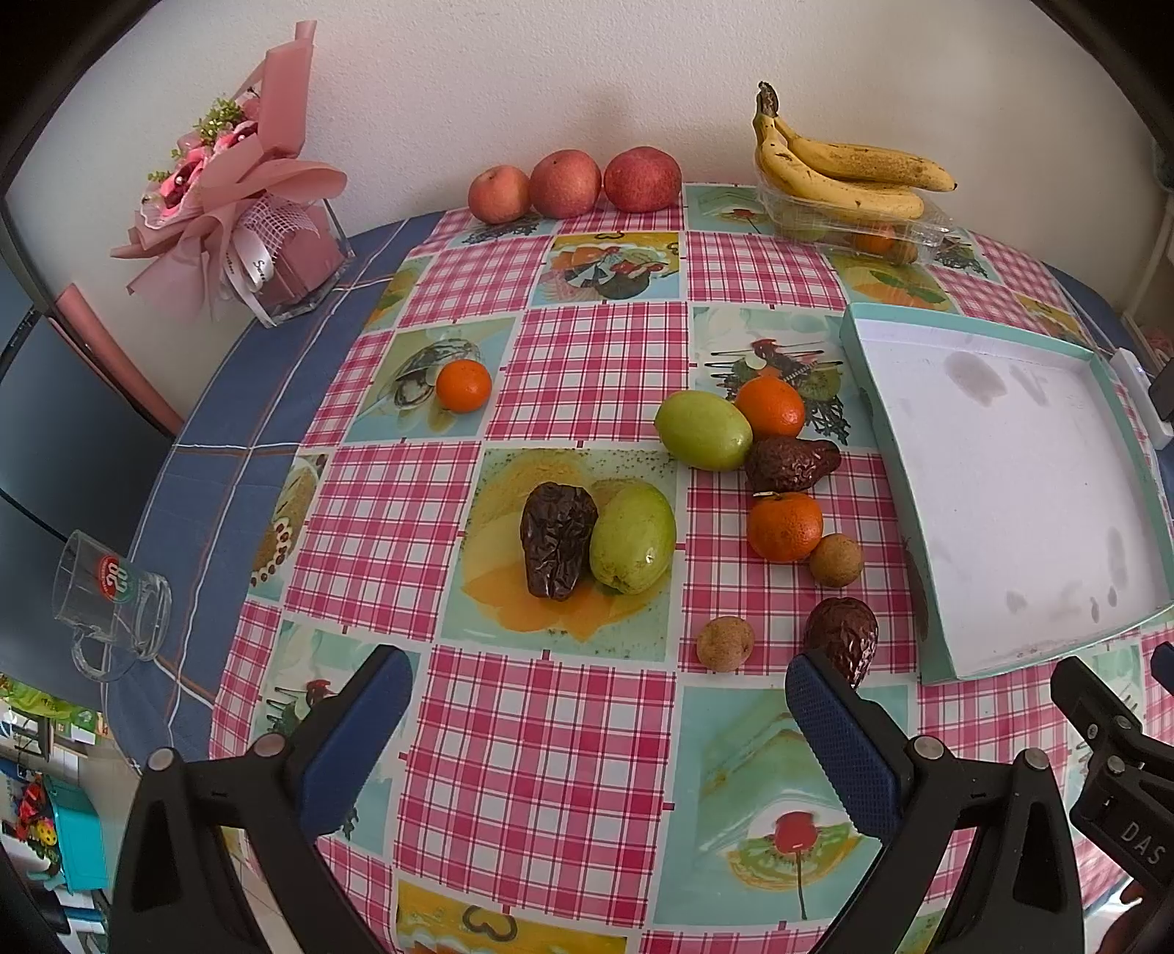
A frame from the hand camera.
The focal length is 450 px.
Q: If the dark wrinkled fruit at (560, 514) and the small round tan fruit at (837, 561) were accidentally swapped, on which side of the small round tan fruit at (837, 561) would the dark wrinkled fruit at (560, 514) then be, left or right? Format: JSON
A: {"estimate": "right"}
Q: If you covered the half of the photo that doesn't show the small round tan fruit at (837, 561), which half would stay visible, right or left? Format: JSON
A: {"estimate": "right"}
